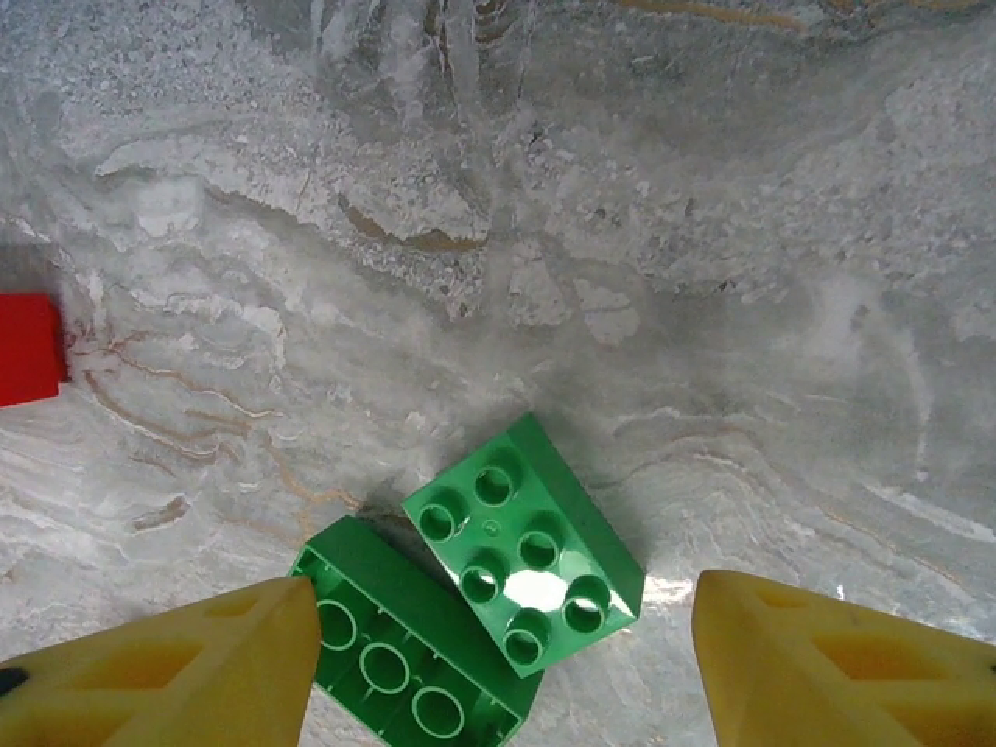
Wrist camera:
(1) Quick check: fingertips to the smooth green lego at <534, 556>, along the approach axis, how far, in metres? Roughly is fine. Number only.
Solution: 0.03
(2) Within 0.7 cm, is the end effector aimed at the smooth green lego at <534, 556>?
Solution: no
